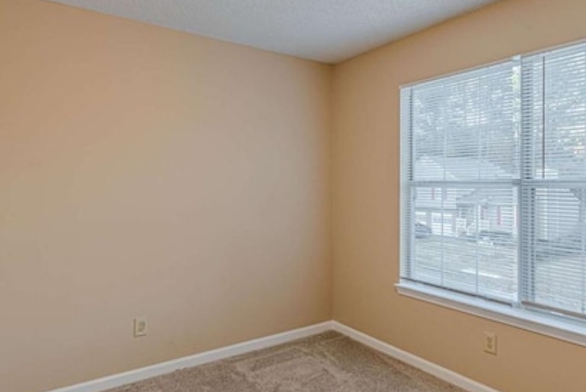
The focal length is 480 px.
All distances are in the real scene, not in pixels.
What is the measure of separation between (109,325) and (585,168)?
9.49 feet

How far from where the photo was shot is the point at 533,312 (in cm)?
258

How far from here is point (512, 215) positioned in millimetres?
2691

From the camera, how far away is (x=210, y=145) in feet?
11.2

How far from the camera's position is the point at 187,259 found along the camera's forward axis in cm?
334

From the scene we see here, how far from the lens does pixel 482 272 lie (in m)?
2.87

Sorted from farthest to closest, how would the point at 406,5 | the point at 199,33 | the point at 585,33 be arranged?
the point at 199,33, the point at 406,5, the point at 585,33

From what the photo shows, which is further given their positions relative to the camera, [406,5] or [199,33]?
[199,33]

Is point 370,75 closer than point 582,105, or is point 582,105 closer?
point 582,105

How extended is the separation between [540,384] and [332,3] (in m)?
2.42

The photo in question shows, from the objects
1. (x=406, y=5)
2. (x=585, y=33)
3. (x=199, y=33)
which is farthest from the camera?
(x=199, y=33)

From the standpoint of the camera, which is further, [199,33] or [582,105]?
[199,33]

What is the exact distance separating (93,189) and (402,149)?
81.0 inches

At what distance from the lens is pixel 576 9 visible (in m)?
2.33

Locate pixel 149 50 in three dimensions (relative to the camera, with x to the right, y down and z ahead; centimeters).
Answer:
(-92, -94, 315)

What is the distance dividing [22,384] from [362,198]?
2.51m

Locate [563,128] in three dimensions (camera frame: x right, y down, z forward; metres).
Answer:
(1.43, -0.36, 2.42)

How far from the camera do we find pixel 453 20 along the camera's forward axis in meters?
2.96

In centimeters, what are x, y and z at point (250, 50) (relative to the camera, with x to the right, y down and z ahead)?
(-31, -108, 357)

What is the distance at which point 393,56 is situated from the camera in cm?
341

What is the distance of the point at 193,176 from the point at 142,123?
0.48 m

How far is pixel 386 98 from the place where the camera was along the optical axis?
3480mm

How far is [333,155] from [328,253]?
2.77 ft
